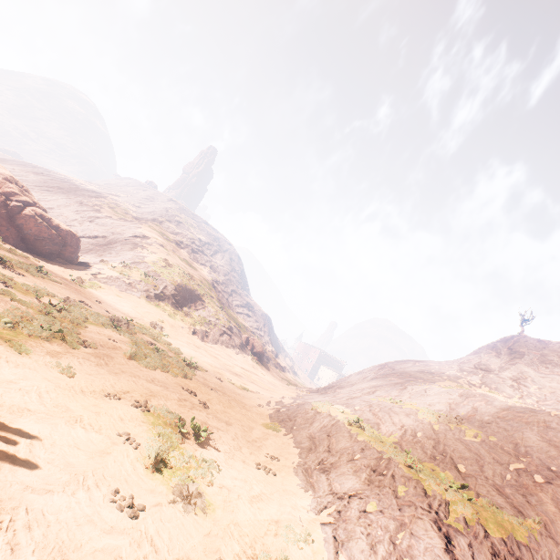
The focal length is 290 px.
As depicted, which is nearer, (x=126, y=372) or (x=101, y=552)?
(x=101, y=552)

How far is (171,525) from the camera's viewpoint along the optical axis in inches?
209

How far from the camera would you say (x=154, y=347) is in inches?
680

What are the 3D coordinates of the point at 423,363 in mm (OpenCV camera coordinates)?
(18157, 10619, 36990)

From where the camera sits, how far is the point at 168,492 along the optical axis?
6.12 m

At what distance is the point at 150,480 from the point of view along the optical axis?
6175 mm

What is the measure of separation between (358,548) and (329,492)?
2409mm

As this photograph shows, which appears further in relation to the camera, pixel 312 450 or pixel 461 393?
pixel 461 393

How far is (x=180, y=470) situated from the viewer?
718cm

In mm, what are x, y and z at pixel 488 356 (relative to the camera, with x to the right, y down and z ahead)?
(26263, 9662, 36897)

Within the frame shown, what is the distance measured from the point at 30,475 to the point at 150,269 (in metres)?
32.8

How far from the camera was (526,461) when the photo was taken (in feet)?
39.0

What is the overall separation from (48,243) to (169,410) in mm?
23019

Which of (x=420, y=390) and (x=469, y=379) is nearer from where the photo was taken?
(x=420, y=390)

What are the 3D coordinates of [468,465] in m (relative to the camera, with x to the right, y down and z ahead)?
(7.49, 7.41, 11.64)

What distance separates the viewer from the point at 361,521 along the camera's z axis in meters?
7.78

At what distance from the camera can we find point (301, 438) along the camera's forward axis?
13500 millimetres

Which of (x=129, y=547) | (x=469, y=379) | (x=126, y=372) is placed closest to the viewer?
(x=129, y=547)

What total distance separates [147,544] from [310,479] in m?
6.99

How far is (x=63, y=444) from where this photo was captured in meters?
5.71

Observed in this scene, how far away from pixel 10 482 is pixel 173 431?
16.0 feet

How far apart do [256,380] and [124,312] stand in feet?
46.6

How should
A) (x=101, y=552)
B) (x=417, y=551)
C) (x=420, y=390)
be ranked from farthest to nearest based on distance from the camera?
(x=420, y=390) → (x=417, y=551) → (x=101, y=552)
